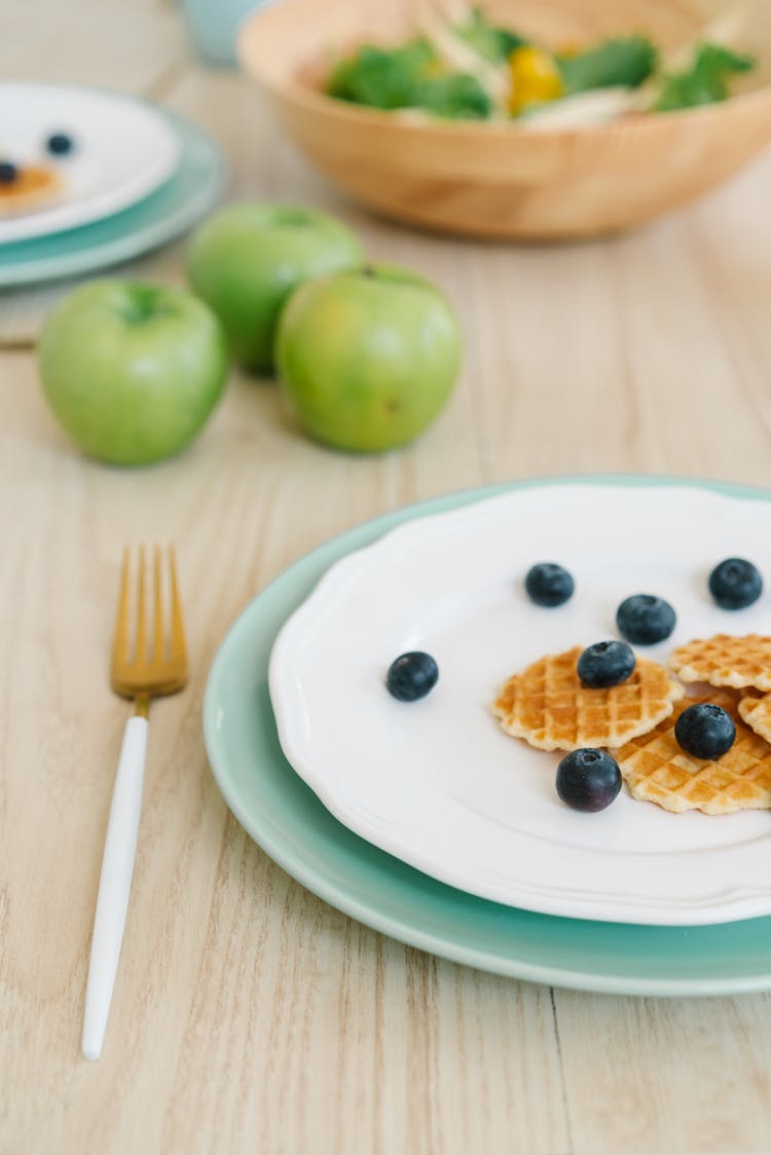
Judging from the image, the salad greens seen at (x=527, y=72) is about 22 centimetres long.
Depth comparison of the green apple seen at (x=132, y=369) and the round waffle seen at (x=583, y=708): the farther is the green apple.
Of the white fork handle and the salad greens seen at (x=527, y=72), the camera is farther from the salad greens.
